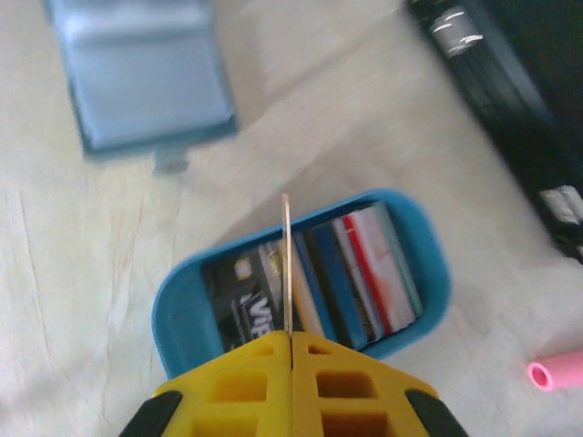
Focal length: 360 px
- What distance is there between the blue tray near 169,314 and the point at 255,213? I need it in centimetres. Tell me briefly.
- Around 8.9 cm.
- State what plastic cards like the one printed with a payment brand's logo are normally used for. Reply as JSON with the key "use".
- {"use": "making payments"}
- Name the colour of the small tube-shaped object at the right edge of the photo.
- Pink
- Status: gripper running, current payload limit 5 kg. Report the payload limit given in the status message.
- 5 kg
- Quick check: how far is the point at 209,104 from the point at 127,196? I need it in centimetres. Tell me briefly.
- My estimate is 8.5 cm.
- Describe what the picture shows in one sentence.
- A yellow gripper holding a thin card seen edge-on is above a blue oval container filled with cards, with a pale blue plastic object, a black case-like object and a pink tube on the light surface around it.
